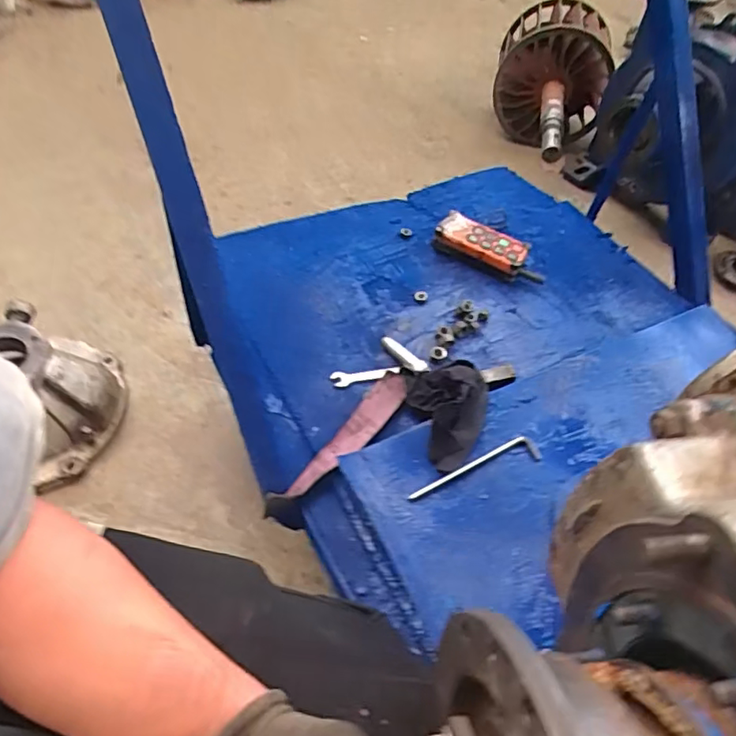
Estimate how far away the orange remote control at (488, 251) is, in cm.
100.9
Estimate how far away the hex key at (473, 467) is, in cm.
73.7
